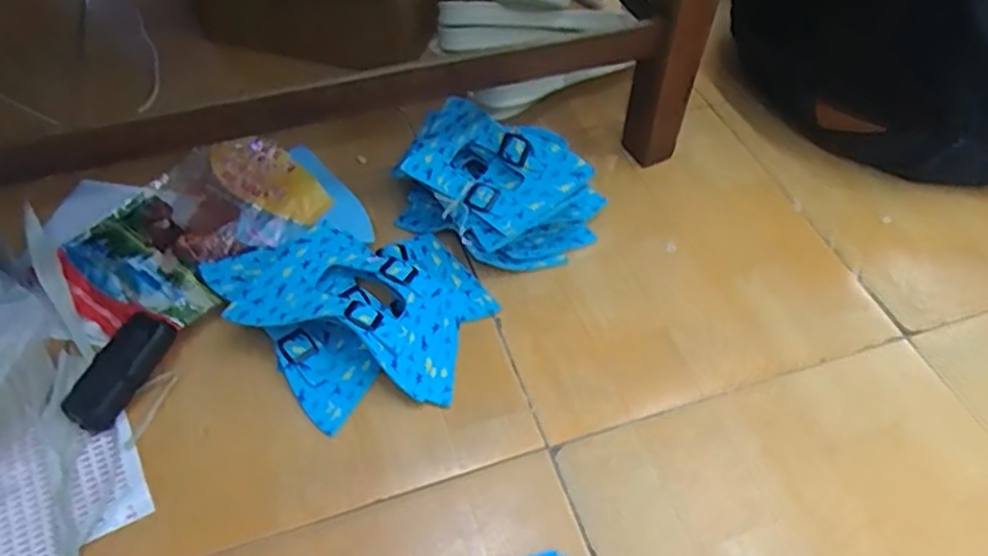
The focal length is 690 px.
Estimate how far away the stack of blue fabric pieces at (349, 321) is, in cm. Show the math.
Edge pixels: (223, 309), (500, 309)
Actual size ≈ 26.4 cm
Size in the image = 500 − 223 = 277 px
Depth = focal length × actual size ÷ size in the image = 690 × 26.4 ÷ 277 = 65.8 cm
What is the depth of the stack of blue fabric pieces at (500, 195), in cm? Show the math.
Edge pixels: (396, 164), (595, 240)
Actual size ≈ 22.6 cm
Size in the image = √((595 − 396)² + (240 − 164)²) = 213 px
Depth = focal length × actual size ÷ size in the image = 690 × 22.6 ÷ 213 = 73.2 cm
